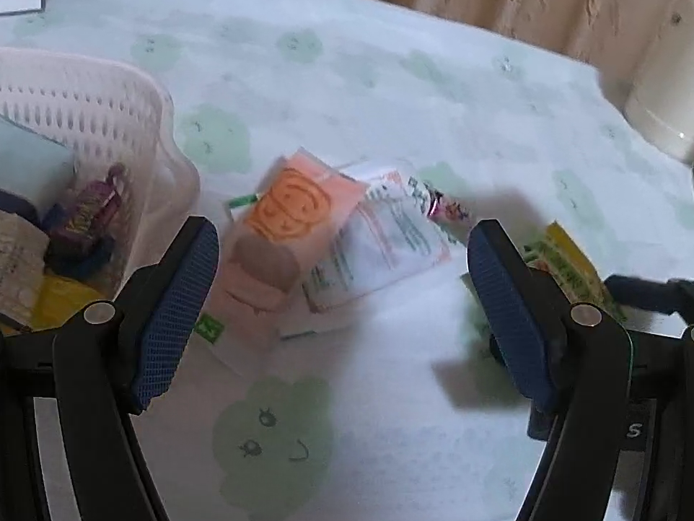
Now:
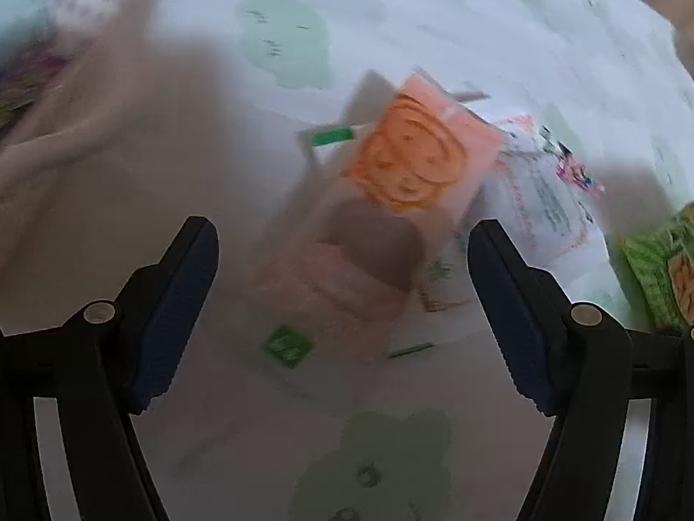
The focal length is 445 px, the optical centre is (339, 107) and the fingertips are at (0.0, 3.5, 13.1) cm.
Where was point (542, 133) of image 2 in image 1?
[410, 183]
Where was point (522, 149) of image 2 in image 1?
[391, 196]
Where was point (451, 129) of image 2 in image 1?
[322, 187]
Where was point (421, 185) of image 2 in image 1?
[296, 225]
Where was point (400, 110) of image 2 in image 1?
[284, 178]
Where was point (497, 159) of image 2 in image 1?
[359, 204]
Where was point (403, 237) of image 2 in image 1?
[283, 258]
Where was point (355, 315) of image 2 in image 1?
[255, 310]
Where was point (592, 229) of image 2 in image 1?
[455, 249]
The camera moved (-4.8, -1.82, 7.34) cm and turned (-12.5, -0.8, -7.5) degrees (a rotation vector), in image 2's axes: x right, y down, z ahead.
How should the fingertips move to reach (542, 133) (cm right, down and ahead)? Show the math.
In image 1: (410, 183)
Lens distortion: too large to triangulate
Depth by eye ~ 18.0 cm
Right of the camera ~ 8.8 cm
Down from the camera ~ 1.2 cm
From the fingertips = (right, down, depth) - fingertips = (8.8, 1.2, 18.0) - (0.0, 3.5, 13.1) = (8.8, -2.3, 4.9) cm
Between the fingers? no
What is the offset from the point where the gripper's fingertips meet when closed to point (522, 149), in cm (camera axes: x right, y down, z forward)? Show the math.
In image 1: (391, 196)
Lens distortion: too large to triangulate
Depth by eye ~ 16.8 cm
Right of the camera ~ 7.4 cm
Down from the camera ~ 1.7 cm
From the fingertips = (right, down, depth) - fingertips = (7.4, 1.7, 16.8) - (0.0, 3.5, 13.1) = (7.4, -1.8, 3.7) cm
Between the fingers? no
